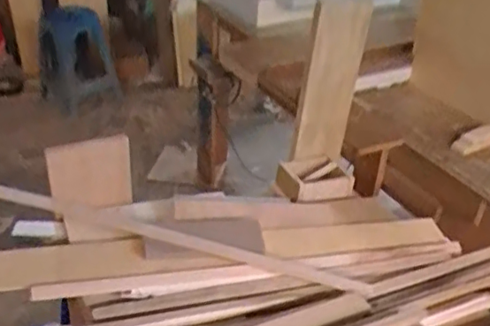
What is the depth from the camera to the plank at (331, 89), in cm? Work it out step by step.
Opposite edges: (346, 0), (318, 156)
Actual span across the line of sight ≈ 26.1 cm
Span in pixels = √((346 − 318)² + (156 − 0)²) = 158 px
Focal length ≈ 590 px
Depth = focal length × actual span ÷ span in pixels = 590 × 26.1 ÷ 158 = 97.5 cm
